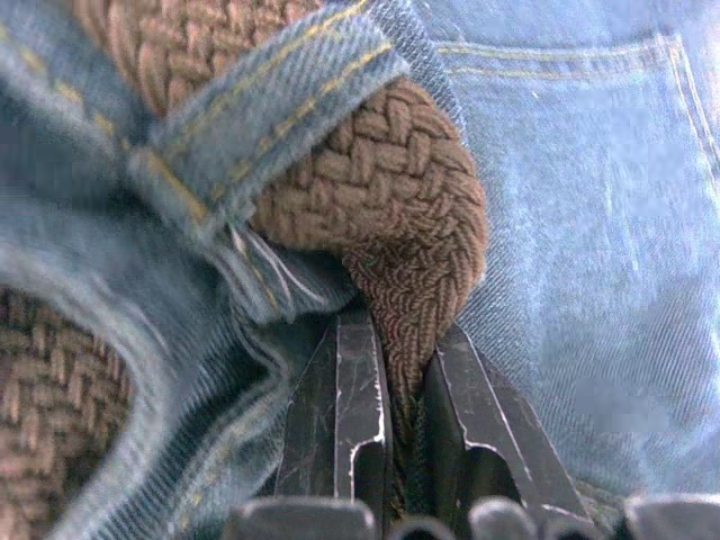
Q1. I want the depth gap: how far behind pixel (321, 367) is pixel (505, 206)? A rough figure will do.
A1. approximately 5 centimetres

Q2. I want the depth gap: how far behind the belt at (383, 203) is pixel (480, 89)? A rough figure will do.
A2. approximately 5 centimetres

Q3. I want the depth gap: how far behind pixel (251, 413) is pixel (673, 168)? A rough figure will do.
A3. approximately 8 centimetres

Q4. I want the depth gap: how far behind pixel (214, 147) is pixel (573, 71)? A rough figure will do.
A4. approximately 8 centimetres

